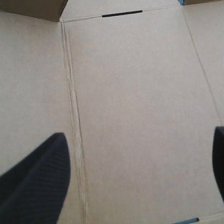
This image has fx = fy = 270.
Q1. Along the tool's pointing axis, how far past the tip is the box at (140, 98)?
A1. Still 21.7 cm.

